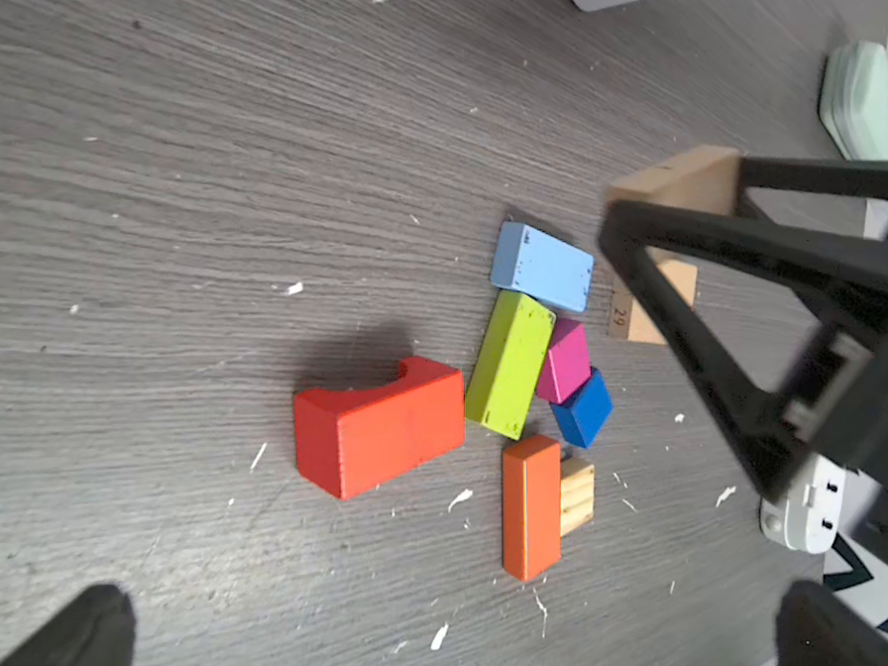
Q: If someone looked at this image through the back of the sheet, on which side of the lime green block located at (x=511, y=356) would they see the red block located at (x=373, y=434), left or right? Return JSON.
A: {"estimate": "right"}
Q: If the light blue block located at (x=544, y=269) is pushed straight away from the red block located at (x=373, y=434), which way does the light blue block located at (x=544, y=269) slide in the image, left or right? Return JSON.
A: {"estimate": "right"}
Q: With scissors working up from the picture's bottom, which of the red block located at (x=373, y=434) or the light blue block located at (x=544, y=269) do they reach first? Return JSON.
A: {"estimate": "the red block"}
